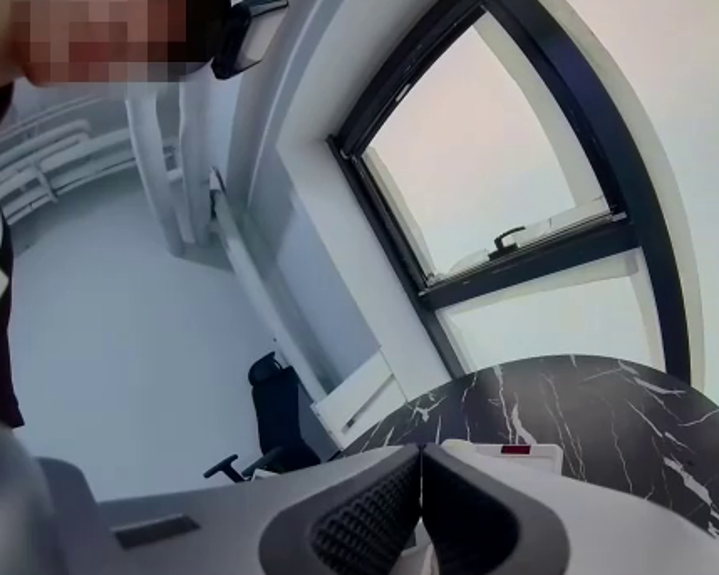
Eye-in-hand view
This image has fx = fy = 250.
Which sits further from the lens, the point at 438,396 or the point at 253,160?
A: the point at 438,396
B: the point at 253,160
B: the point at 253,160
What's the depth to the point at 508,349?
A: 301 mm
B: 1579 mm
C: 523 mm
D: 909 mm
D: 909 mm
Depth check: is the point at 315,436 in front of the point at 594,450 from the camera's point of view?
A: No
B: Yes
A: No
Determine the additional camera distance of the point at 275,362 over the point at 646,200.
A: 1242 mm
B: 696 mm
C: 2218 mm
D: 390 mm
A: 1242 mm
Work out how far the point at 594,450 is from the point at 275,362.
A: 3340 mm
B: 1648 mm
B: 1648 mm
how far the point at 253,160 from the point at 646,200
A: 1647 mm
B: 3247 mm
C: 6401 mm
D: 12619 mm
A: 1647 mm
